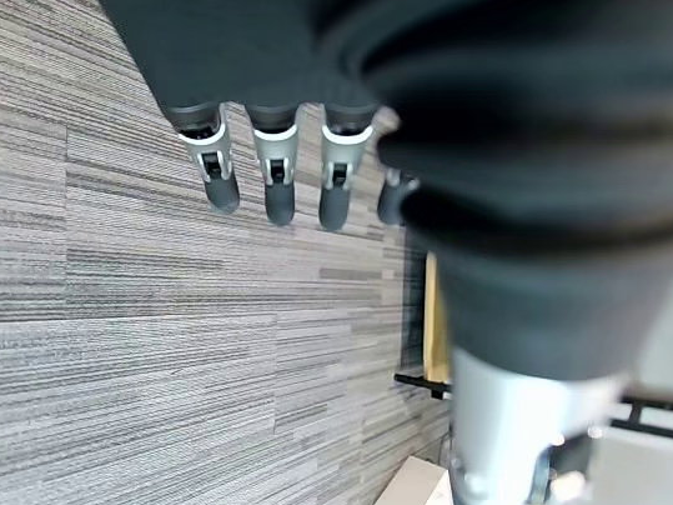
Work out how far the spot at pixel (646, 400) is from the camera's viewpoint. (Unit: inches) 39 in or so.
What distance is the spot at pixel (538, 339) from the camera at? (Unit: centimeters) Around 8 cm.
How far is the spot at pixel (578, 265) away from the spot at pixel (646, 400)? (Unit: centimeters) Straight line: 126 cm.
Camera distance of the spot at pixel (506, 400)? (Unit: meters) Depth: 0.10 m.
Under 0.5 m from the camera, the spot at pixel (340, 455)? No
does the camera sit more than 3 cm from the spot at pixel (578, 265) Yes
